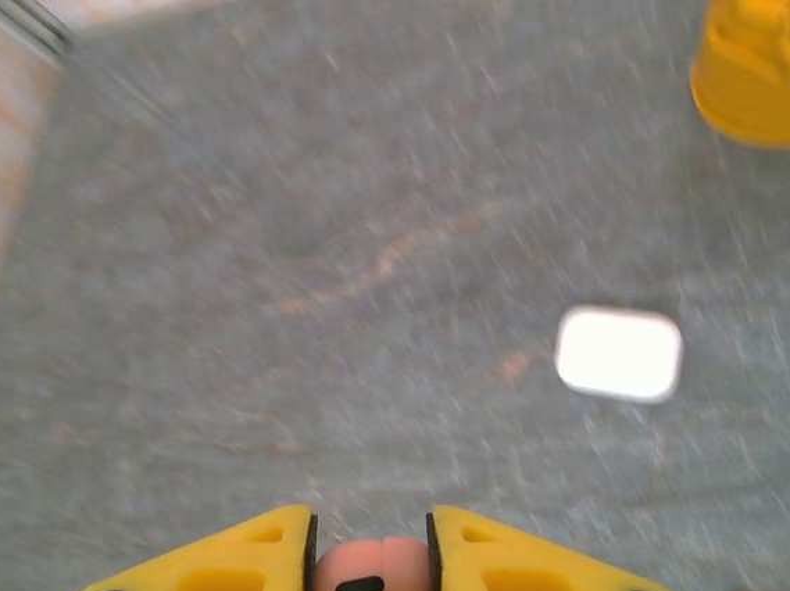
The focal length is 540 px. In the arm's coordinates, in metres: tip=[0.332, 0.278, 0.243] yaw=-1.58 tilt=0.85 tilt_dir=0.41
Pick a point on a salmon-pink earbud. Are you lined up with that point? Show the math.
Salmon-pink earbud: at (367, 583)
Where the gripper would land if lowered straight down: (377, 532)
Error right in the picture ≈ 0.001 m
Error up in the picture ≈ -0.007 m
Picture right, in the arm's axes = (cos(yaw), sin(yaw)) = (cos(-1.58), sin(-1.58)) = (-0.009, -1.000)
Picture up, in the arm's axes = (-sin(yaw), cos(yaw)) = (1.000, -0.009)
Move = error right × picture right + error up × picture up = 0.001 × (-0.009, -1.000) + (-0.007) × (1.000, -0.009) = (-0.007, -0.001) m
Target = tip + move = (0.332, 0.278) + (-0.007, -0.001) = (0.325, 0.277) m
Length of the move = √((-0.007)² + (-0.001)²) = 0.007 m
Lined up (within 0.02 m)? 0.007 < 0.02, so yes
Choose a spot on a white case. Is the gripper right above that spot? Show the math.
White case: at (619, 355)
Where the gripper would land if lowered straight down: (377, 532)
Error right in the picture ≈ 0.040 m
Error up in the picture ≈ 0.074 m
Picture right, in the arm's axes = (cos(yaw), sin(yaw)) = (cos(-1.58), sin(-1.58)) = (-0.009, -1.000)
Picture up, in the arm's axes = (-sin(yaw), cos(yaw)) = (1.000, -0.009)
Move = error right × picture right + error up × picture up = 0.040 × (-0.009, -1.000) + 0.074 × (1.000, -0.009) = (0.074, -0.041) m
Target = tip + move = (0.332, 0.278) + (0.074, -0.041) = (0.406, 0.237) m
Length of the move = √(0.074² + (-0.041)²) = 0.085 m
Lined up (within 0.02 m)? 0.085 ≥ 0.02, so no
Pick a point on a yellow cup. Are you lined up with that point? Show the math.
Yellow cup: at (757, 70)
Where the gripper would land if lowered straight down: (377, 532)
Error right in the picture ≈ 0.116 m
Error up in the picture ≈ 0.194 m
Picture right, in the arm's axes = (cos(yaw), sin(yaw)) = (cos(-1.58), sin(-1.58)) = (-0.009, -1.000)
Picture up, in the arm's axes = (-sin(yaw), cos(yaw)) = (1.000, -0.009)
Move = error right × picture right + error up × picture up = 0.116 × (-0.009, -1.000) + 0.194 × (1.000, -0.009) = (0.193, -0.118) m
Target = tip + move = (0.332, 0.278) + (0.193, -0.118) = (0.525, 0.160) m
Length of the move = √(0.193² + (-0.118)²) = 0.226 m
Lined up (within 0.02 m)? 0.226 ≥ 0.02, so no
